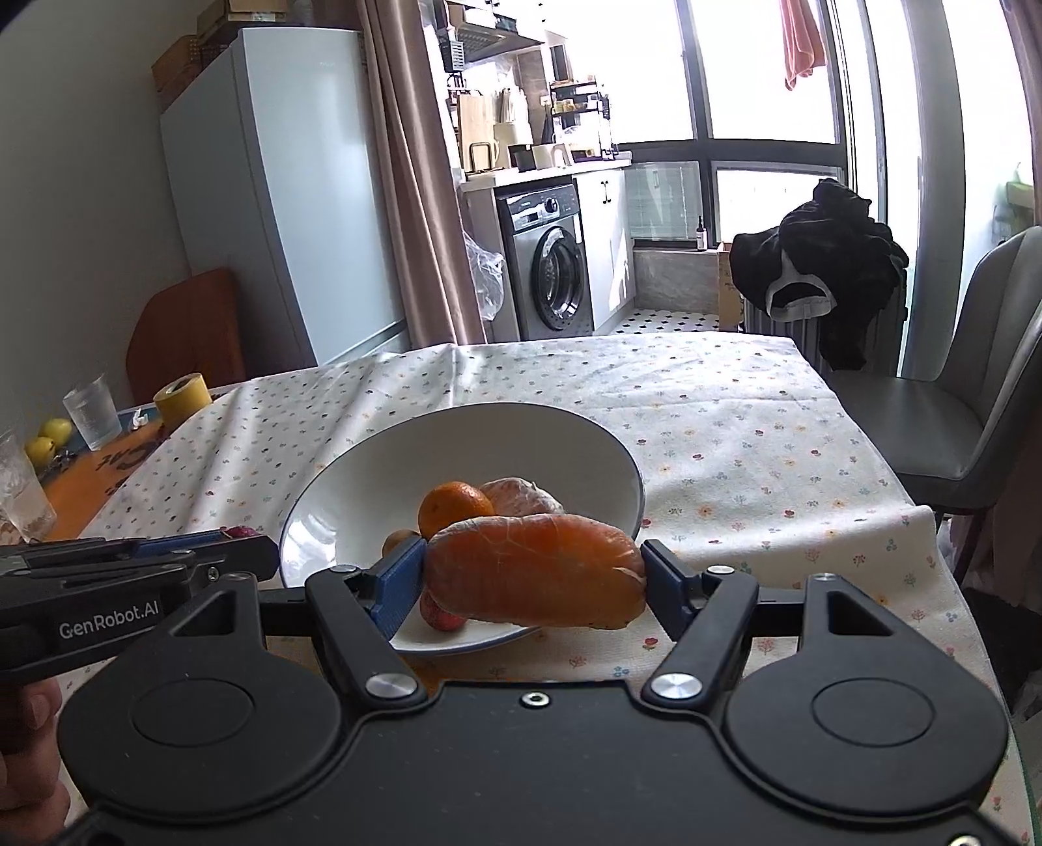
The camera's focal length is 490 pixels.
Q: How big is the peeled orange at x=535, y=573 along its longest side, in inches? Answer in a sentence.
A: The estimate for the length of the peeled orange at x=535, y=573 is 2.3 in.
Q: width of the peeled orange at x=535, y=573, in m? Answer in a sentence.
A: The real-world width of the peeled orange at x=535, y=573 is close to 0.031 m.
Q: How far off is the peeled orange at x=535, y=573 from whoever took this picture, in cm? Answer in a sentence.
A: From where the picture was taken, the peeled orange at x=535, y=573 is about 12.3 cm away.
